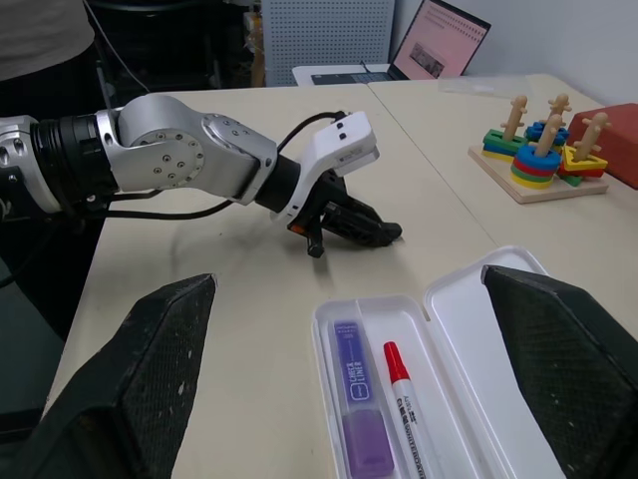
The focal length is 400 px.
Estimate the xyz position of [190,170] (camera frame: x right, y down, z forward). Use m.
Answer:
(-0.094, -0.055, 0.299)

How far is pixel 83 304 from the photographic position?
32.7cm

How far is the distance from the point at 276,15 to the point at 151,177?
1.212 metres

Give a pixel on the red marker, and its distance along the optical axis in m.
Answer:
[403,392], 0.273 m

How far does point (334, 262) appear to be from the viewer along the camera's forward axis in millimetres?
373

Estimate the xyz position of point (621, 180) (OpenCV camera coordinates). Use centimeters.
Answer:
(41.6, -8.4, 51.8)

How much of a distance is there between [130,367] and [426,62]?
1147 millimetres

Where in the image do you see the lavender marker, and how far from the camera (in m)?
(353, 394), 0.267 m

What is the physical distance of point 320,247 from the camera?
34.9 centimetres

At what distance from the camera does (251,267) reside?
0.363 meters

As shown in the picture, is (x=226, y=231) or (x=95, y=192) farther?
(x=226, y=231)

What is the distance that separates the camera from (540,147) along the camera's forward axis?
1.515 feet

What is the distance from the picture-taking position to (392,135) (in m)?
0.590

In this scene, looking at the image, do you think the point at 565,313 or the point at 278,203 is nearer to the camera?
the point at 565,313

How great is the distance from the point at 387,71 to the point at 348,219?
105.7 cm

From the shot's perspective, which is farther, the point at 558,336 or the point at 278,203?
the point at 278,203

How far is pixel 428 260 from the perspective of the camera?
0.381 metres

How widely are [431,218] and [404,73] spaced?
84.9 centimetres

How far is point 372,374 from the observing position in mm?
281
